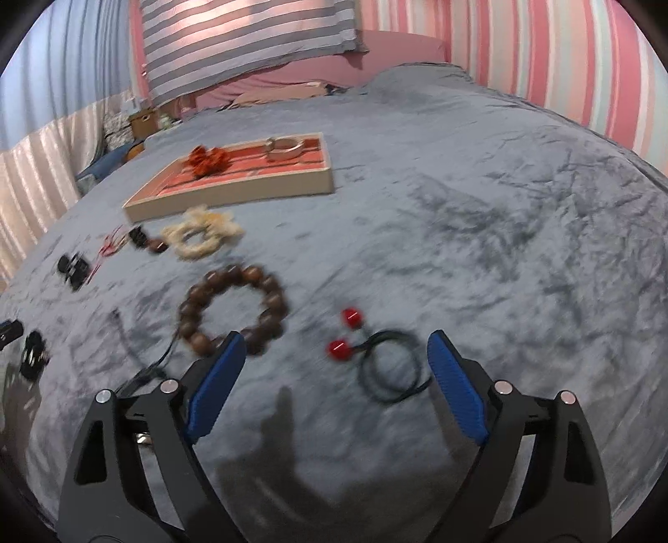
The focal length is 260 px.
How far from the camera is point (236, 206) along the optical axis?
326mm

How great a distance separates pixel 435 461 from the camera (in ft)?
0.346

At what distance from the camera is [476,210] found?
28.7 centimetres

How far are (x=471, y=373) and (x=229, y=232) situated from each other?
0.249 meters

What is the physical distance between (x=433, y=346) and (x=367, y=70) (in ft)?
6.737

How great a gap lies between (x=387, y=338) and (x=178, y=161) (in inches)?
22.55

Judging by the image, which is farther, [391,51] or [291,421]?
[391,51]

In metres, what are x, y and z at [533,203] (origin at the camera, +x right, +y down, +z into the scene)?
(0.278, -0.086, 0.272)

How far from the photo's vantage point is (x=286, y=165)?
17.03 inches

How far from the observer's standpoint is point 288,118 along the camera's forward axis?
0.815m

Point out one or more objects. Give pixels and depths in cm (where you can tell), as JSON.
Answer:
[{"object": "pale bangle", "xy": [287, 148]}, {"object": "red scrunchie", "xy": [208, 160], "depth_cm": 43.0}, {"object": "beige tray", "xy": [234, 195], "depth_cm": 32.1}, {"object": "wooden bead bracelet", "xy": [234, 309]}, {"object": "thin black hair tie", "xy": [392, 371]}]

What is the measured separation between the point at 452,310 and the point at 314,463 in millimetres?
151

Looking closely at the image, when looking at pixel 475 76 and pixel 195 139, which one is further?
pixel 475 76

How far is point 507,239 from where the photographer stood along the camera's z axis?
245 millimetres

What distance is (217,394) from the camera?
78mm

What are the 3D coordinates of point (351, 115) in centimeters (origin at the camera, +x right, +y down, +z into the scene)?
(6.2, -53.5, 80.6)

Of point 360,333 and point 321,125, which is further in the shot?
point 321,125

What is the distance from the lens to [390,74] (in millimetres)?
1298
